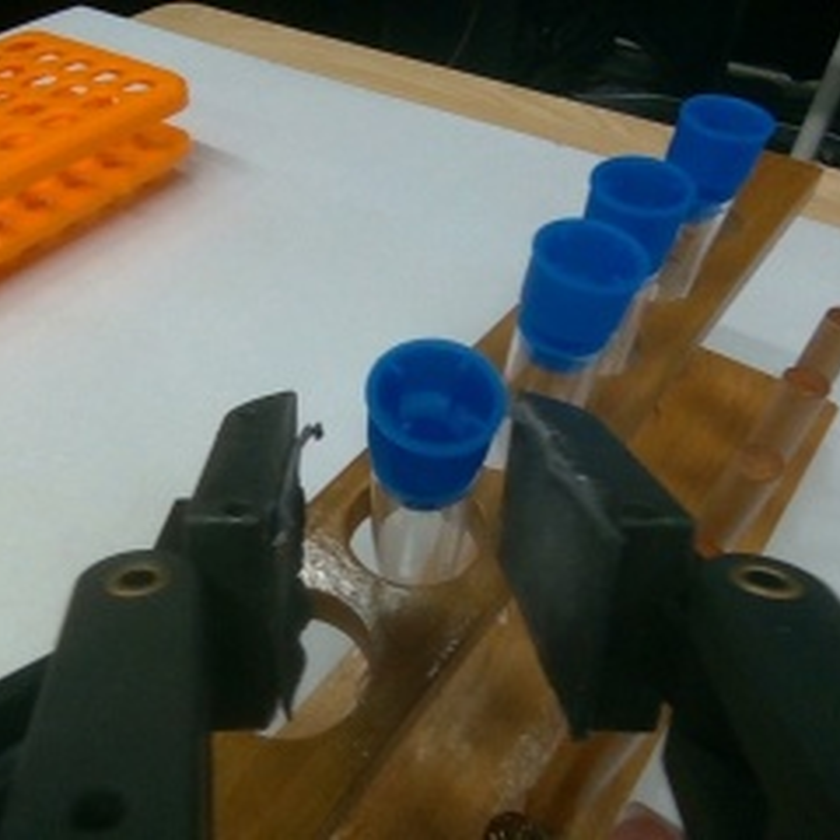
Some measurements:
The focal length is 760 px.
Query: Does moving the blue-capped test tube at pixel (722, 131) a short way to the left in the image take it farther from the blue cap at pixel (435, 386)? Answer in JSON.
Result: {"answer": "no"}
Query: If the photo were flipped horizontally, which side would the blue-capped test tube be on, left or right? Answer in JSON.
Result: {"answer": "left"}
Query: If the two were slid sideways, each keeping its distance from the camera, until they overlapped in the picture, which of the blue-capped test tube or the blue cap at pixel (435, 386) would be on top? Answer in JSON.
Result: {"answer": "the blue cap"}
